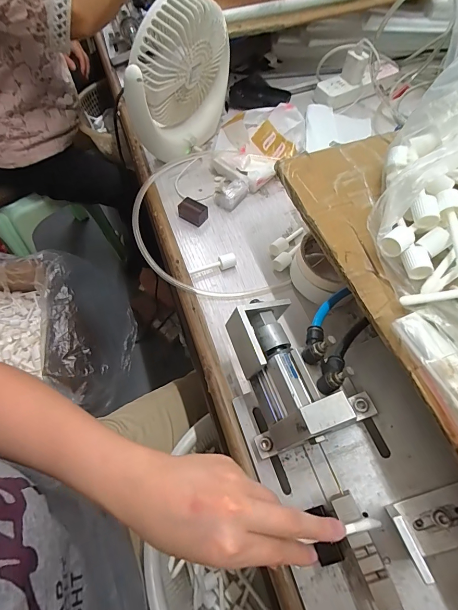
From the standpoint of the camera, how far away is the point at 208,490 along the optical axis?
0.236 m

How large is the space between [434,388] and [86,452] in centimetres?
24.7

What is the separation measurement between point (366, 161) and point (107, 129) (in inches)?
33.87

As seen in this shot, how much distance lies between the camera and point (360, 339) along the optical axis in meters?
0.345

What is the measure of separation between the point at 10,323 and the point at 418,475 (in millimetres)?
875

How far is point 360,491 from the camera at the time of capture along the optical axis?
30.5cm

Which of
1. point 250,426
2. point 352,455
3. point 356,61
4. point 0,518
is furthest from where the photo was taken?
point 356,61

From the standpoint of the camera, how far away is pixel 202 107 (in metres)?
0.554

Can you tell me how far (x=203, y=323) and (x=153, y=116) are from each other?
0.320 m

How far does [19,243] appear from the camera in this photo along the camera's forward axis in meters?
0.963

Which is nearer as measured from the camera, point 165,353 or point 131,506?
point 131,506

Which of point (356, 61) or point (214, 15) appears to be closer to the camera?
point (214, 15)

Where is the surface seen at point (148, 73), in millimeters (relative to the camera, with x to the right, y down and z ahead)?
(-103, -297, 414)

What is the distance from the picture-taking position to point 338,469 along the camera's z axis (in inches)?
12.41

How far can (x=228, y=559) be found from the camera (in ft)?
0.712

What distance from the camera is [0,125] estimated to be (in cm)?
71.1

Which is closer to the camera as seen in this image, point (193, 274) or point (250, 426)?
point (250, 426)

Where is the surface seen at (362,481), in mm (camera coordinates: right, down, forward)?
(110, 146, 308)

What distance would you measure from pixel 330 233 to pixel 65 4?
608 mm

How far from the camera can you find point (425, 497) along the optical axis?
0.288 m

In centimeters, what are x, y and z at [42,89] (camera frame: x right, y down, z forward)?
(-42.3, -49.2, 72.2)

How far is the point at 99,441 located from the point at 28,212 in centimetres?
86.6

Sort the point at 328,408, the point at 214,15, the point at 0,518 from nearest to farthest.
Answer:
the point at 0,518 → the point at 328,408 → the point at 214,15
